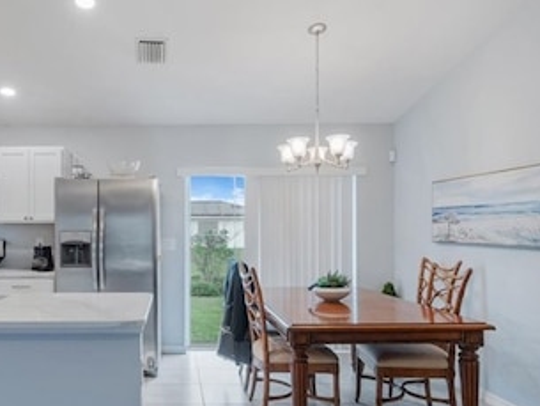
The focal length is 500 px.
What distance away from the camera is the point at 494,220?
388 centimetres

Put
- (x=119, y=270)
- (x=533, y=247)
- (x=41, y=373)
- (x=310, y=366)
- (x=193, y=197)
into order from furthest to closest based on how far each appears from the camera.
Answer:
(x=193, y=197) > (x=119, y=270) > (x=533, y=247) > (x=310, y=366) > (x=41, y=373)

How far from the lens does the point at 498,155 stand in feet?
13.0

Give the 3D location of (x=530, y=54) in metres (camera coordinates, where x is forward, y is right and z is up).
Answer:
(3.68, 1.60, 0.92)

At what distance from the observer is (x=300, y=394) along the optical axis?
272cm

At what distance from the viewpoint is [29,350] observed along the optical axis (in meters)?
1.96

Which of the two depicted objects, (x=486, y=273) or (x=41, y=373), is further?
(x=486, y=273)

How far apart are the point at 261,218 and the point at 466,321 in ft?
8.72

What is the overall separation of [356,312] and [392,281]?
97.7 inches

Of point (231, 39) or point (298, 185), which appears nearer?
point (231, 39)

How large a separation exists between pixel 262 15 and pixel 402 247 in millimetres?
2811

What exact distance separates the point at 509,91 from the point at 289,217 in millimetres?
2236

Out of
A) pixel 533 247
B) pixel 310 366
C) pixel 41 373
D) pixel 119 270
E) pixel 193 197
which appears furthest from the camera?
pixel 193 197

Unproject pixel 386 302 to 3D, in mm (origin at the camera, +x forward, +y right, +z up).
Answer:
(3677, 786, -716)

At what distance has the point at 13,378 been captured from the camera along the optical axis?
1.93 meters

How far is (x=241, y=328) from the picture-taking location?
12.5ft

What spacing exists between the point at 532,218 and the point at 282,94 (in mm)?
2272

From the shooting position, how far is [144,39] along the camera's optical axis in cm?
370

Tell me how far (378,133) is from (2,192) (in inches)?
151

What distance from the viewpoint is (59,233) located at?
13.5ft

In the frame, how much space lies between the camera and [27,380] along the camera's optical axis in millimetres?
1941

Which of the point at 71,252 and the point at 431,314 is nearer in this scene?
the point at 431,314

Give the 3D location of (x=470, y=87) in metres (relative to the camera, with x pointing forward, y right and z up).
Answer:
(4.30, 1.47, 0.85)
